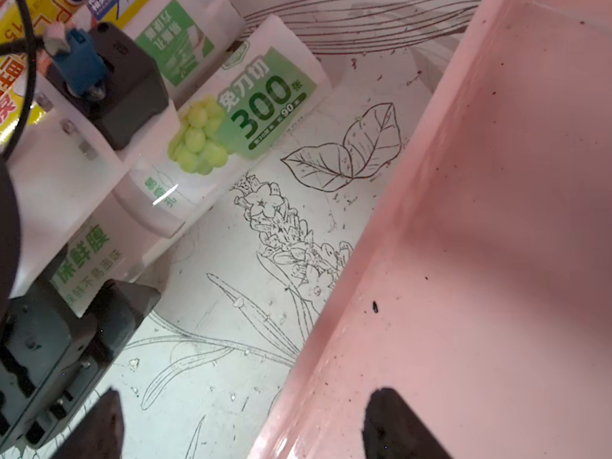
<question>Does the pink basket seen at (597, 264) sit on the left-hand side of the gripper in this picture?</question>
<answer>nope</answer>
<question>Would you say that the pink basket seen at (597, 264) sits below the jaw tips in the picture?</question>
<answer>nope</answer>
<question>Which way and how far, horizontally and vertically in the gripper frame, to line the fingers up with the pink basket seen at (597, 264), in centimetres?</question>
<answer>15.2 cm to the right; 2.3 cm down</answer>
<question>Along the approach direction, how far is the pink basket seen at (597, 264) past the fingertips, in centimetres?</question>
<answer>8.4 cm</answer>
